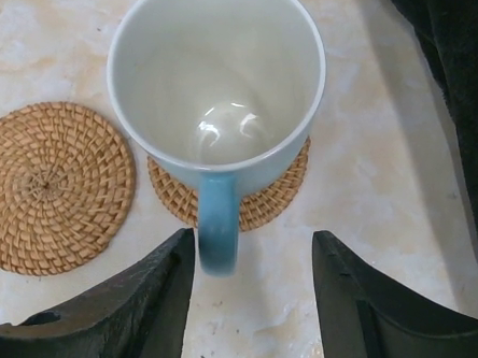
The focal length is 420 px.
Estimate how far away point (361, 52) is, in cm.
28.1
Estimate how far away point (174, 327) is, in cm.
11.7
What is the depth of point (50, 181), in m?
0.251
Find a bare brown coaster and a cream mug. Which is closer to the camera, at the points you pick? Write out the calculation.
Bare brown coaster: at (45, 182), depth ≈ 25.0 cm
Cream mug: at (215, 63), depth ≈ 21.2 cm
Comparison: 21.2 < 25.0
Closer: cream mug
